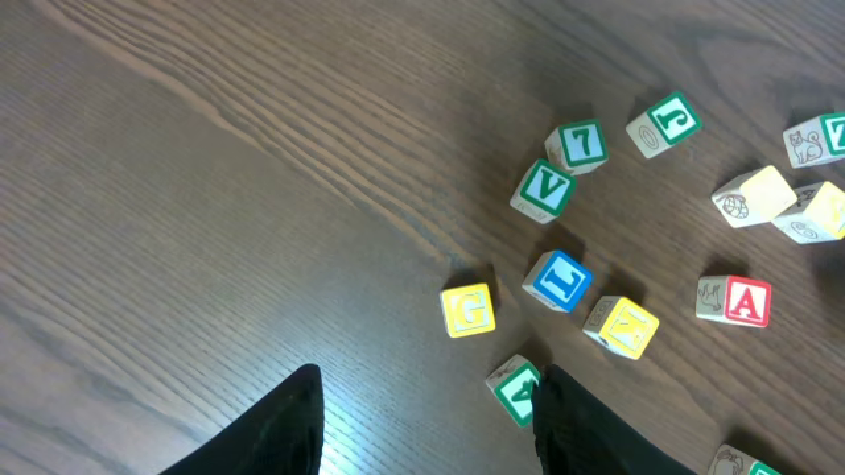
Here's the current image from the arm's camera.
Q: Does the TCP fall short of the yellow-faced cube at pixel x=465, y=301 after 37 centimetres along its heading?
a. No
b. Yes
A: a
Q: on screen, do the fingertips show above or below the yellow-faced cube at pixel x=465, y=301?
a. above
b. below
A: b
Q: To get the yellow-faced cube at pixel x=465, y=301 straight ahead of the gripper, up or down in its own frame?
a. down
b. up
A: a
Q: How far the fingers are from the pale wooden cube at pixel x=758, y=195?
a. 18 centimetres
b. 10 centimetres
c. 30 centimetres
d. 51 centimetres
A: c
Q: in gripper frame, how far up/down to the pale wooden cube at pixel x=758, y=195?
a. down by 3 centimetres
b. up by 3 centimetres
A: a
